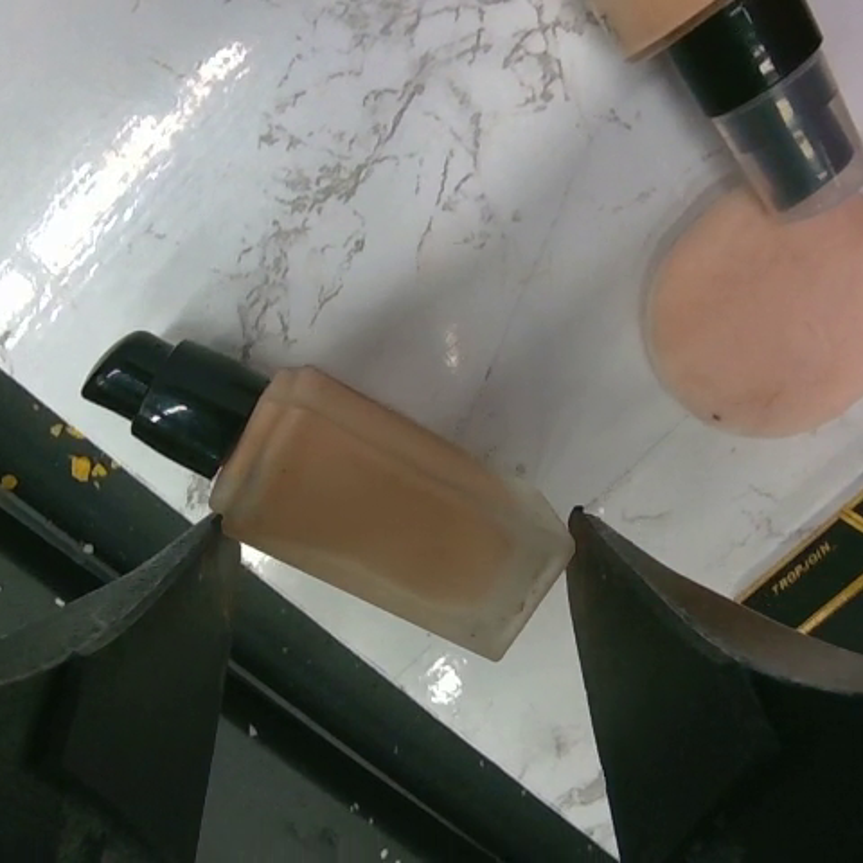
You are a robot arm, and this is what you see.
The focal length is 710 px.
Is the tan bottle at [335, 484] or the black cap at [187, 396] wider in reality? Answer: the tan bottle
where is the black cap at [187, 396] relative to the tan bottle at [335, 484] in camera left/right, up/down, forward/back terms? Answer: 3 cm to the left, then 2 cm up, then 0 cm forward
